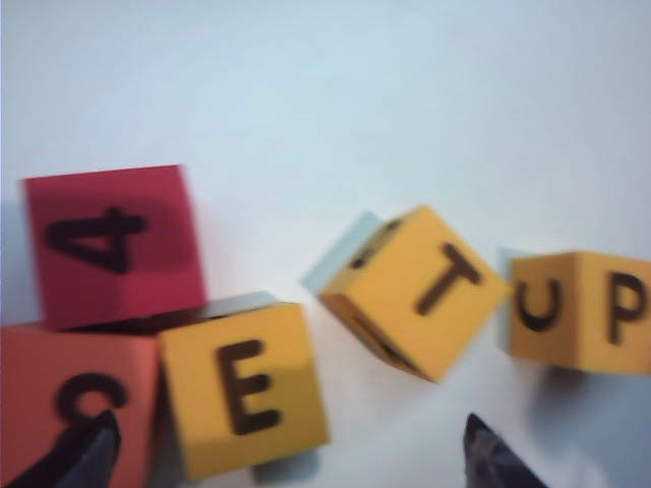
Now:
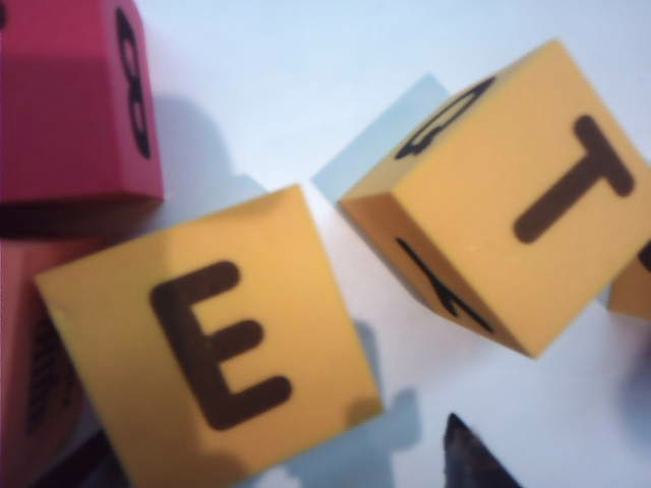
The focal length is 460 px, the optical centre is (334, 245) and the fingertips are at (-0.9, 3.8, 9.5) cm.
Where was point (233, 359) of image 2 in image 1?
[250, 395]
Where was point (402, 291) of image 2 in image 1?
[363, 351]
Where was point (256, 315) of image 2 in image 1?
[266, 371]
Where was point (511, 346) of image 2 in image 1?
[424, 377]
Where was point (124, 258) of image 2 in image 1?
[200, 335]
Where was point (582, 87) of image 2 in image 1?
[444, 228]
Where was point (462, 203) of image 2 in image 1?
[384, 296]
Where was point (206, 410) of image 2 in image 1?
[233, 422]
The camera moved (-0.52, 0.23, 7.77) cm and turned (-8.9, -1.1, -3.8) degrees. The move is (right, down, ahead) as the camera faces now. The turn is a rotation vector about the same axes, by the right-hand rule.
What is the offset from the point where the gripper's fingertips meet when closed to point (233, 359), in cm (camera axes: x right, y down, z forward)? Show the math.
Match in image 1: (250, 395)
Lens distortion: small
Without the rotation = (250, 395) rotated by (8.9, 1.1, 3.8) degrees = (255, 314)
Parallax in y = 314 - 359 = -45 px
Pixels from centre = 314 - 245 = 69 px
Depth = (focal length · move down - pixels from centre · move ahead) / parallax = (460 · 0.23 - 69 · 7.77) / (-45) = (105.8 - 536.13) / (-45) = -430.33 / (-45) = 9.6 cm
Right of the camera = (x - centre x) · depth / focal length = (233 - 334) · 9.6 / 460 = -2.1 cm
Down from the camera = (y - centre y) · depth / focal length = (359 - 245) · 9.6 / 460 = 2.4 cm
From the fingertips = (right, down, depth) - fingertips = (-2.1, 2.4, 9.6) - (-0.9, 3.8, 9.5) = (-1.2, -1.4, 0.1) cm
Would the fingertips close on that exact spot? maybe
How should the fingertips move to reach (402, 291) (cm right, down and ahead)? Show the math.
Match in image 1: (363, 351)
Lens distortion: small
Without the rotation = (363, 351) rotated by (8.9, 1.1, 3.8) degrees = (367, 280)
Parallax in x = 367 - 402 = -35 px
Pixels from centre = 367 - 334 = 33 px
Depth = (focal length · move right - pixels from centre · move ahead) / parallax = (460 · (-0.52) - 33 · 7.77) / (-35) = (-239.2 - 256.41) / (-35) = -495.61 / (-35) = 14.2 cm
Right of the camera = (x - centre x) · depth / focal length = (402 - 334) · 14.2 / 460 = 2.1 cm
Down from the camera = (y - centre y) · depth / focal length = (291 - 245) · 14.2 / 460 = 1.4 cm
From the fingertips = (right, down, depth) - fingertips = (2.1, 1.4, 14.2) - (-0.9, 3.8, 9.5) = (3.0, -2.4, 4.7) cm
Would the fingertips close on that exact spot? no
